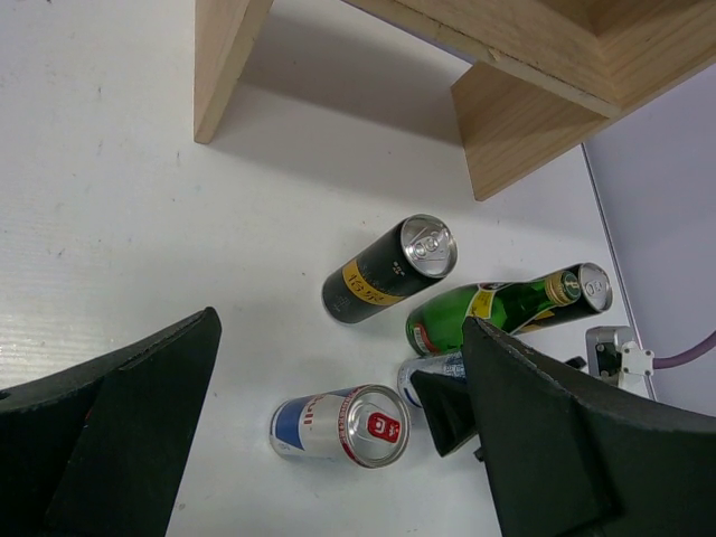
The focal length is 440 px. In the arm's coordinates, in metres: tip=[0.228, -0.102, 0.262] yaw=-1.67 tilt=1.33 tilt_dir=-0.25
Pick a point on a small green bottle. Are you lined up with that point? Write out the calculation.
Small green bottle: at (506, 304)
Going straight down, the gripper lands at: (184, 398)
Gap right in the image ≈ 0.236 m
Gap up in the image ≈ 0.085 m
Image right, in the arm's axes = (cos(yaw), sin(yaw)) = (cos(-1.67), sin(-1.67)) = (-0.099, -0.995)
Image up, in the arm's axes = (-sin(yaw), cos(yaw)) = (0.995, -0.099)
Move = gap right * image right + gap up * image up = 0.236 * (-0.099, -0.995) + 0.085 * (0.995, -0.099) = (0.061, -0.243) m
Target = tip + move = (0.228, -0.102) + (0.061, -0.243) = (0.289, -0.345) m
Distance to move = sqrt(0.061^2 + (-0.243)^2) = 0.251 m
Lined up (within 0.02 m)? 0.251 >= 0.02, so no
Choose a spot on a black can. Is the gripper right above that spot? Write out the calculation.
Black can: at (595, 301)
Going straight down, the gripper lands at: (184, 398)
Gap right in the image ≈ 0.351 m
Gap up in the image ≈ 0.104 m
Image right, in the arm's axes = (cos(yaw), sin(yaw)) = (cos(-1.67), sin(-1.67)) = (-0.099, -0.995)
Image up, in the arm's axes = (-sin(yaw), cos(yaw)) = (0.995, -0.099)
Move = gap right * image right + gap up * image up = 0.351 * (-0.099, -0.995) + 0.104 * (0.995, -0.099) = (0.069, -0.360) m
Target = tip + move = (0.228, -0.102) + (0.069, -0.360) = (0.297, -0.462) m
Distance to move = sqrt(0.069^2 + (-0.360)^2) = 0.367 m
Lined up (within 0.02 m)? 0.367 >= 0.02, so no
